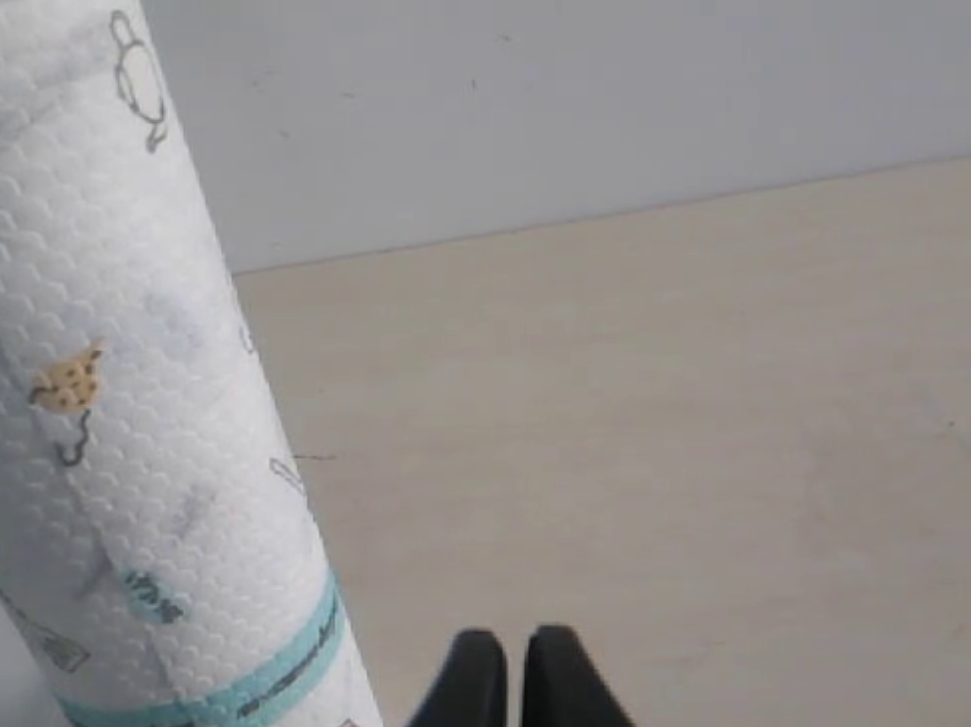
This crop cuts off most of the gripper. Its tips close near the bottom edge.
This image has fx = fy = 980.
The horizontal offset in the image from the tool tip to the paper towel roll located at [78, 393] is 9.2cm left.
The up/down move of the end effector in its own frame that lines it up with the paper towel roll located at [78, 393] is 0.7cm up.
The axial distance from the jaws to the paper towel roll located at [78, 393] is 9.9cm.
